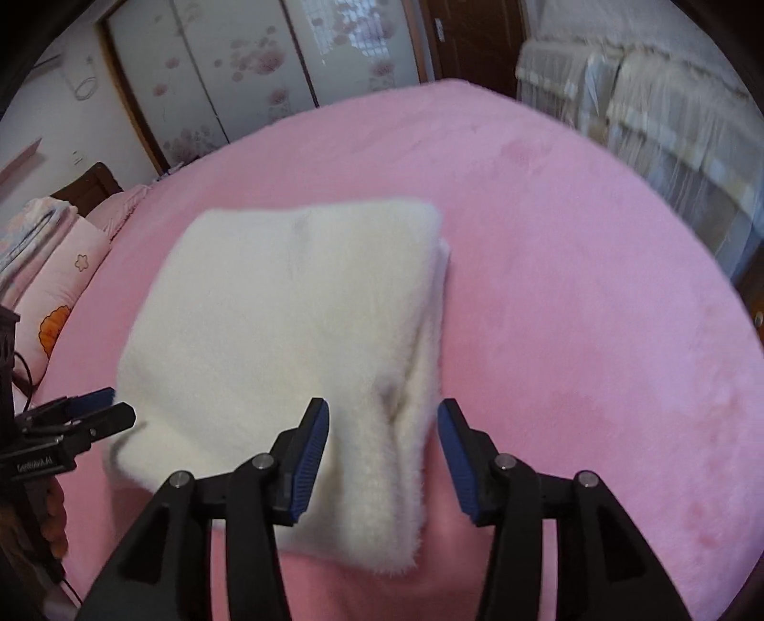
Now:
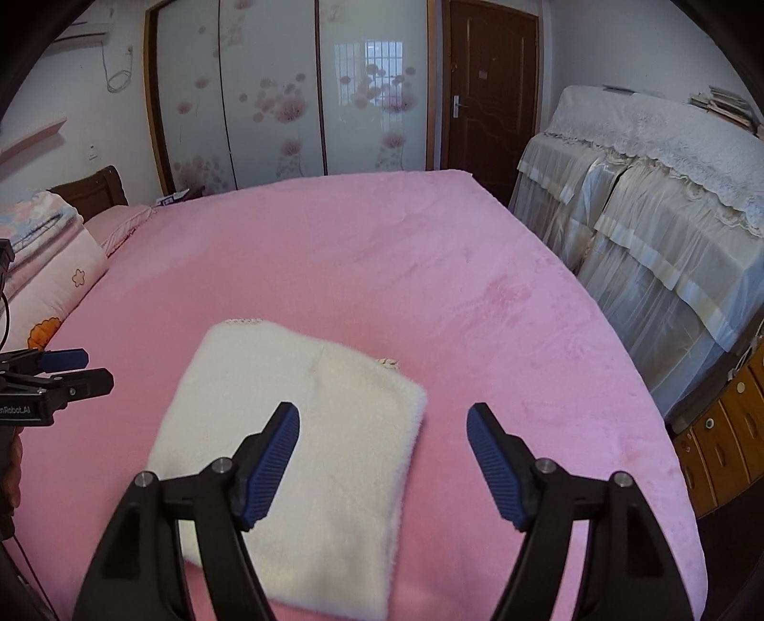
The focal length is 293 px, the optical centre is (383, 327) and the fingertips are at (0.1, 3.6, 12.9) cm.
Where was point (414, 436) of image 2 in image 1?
[442, 277]
